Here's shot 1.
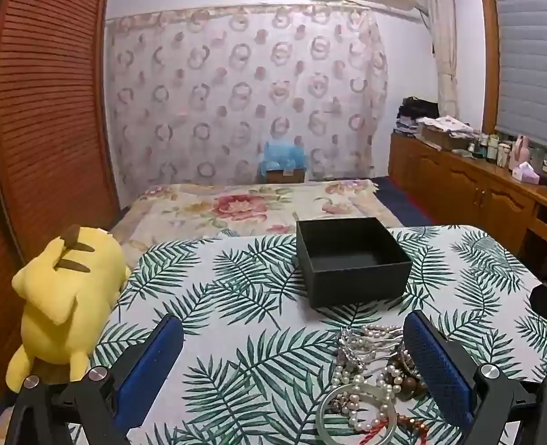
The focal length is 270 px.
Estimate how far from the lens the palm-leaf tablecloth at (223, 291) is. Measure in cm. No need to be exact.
35

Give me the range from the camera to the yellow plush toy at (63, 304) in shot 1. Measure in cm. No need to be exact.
40

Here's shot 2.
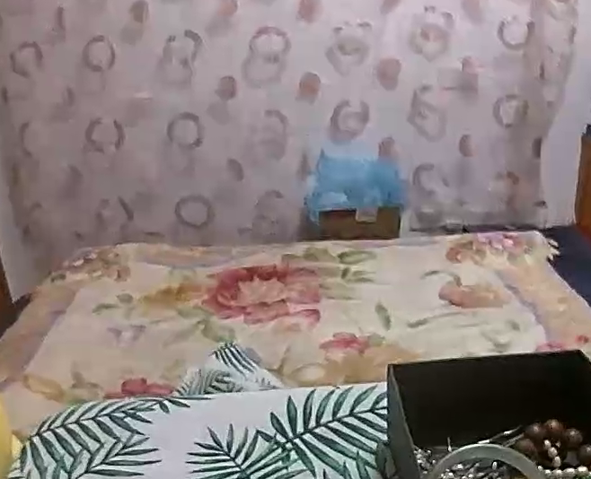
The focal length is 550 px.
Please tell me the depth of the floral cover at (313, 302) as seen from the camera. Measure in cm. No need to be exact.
117

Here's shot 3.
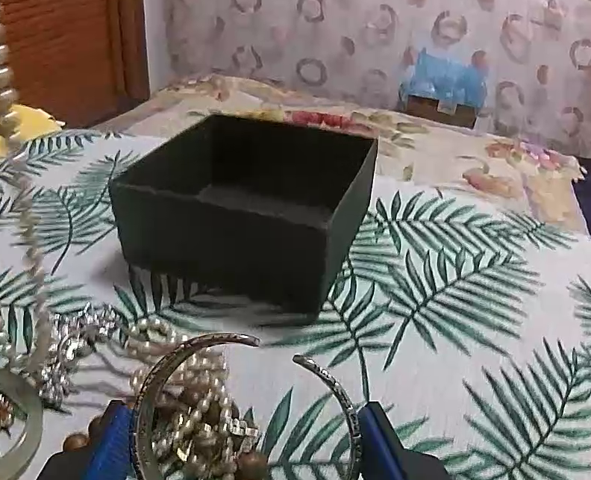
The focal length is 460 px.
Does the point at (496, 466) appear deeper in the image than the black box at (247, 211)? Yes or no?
No.

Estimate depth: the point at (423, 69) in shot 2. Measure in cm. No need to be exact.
205

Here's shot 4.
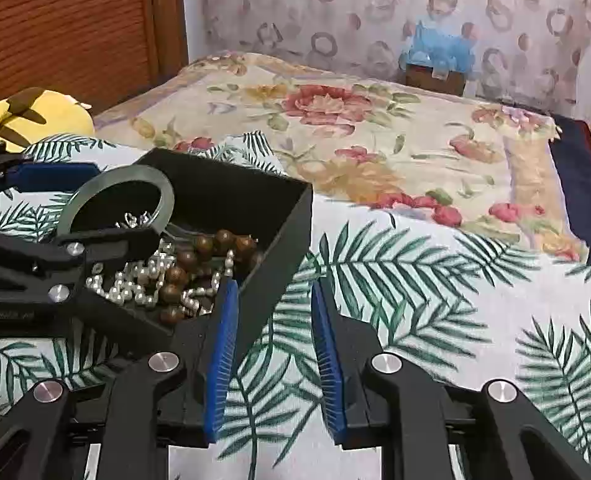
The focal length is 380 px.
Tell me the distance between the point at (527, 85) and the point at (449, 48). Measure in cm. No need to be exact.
46

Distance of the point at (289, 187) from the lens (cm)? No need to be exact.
23

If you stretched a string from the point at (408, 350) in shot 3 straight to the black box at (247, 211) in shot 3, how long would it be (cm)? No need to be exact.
11

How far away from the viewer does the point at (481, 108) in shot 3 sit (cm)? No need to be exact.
192

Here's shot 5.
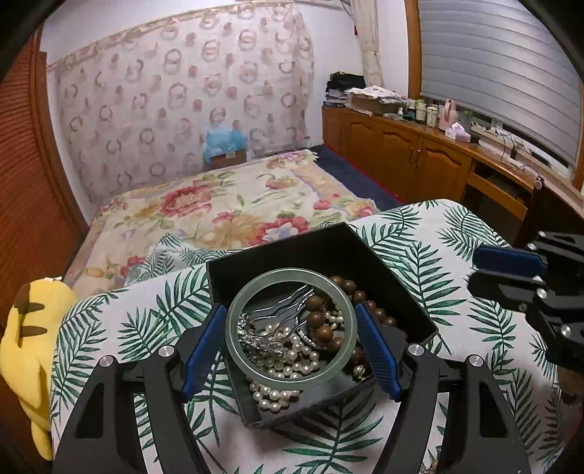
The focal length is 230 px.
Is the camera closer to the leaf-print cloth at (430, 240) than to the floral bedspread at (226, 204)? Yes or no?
Yes.

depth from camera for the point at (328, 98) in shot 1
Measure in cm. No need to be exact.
203

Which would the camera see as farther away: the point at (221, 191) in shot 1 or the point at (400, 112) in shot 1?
point at (400, 112) in shot 1

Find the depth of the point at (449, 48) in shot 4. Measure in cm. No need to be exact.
162

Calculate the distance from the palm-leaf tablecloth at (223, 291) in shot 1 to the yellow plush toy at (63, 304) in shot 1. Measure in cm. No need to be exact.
36

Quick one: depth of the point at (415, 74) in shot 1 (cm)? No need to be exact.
195

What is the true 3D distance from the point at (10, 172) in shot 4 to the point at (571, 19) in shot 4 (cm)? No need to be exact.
214

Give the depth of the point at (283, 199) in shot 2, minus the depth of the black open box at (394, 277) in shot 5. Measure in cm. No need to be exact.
203

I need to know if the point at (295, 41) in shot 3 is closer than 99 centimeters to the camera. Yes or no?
No.

